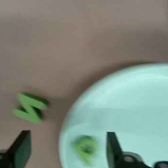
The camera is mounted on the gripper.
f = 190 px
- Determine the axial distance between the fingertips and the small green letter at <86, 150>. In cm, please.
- 5.6 centimeters.
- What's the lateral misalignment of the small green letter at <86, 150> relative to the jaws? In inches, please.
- Estimate: 0.7 inches to the right.
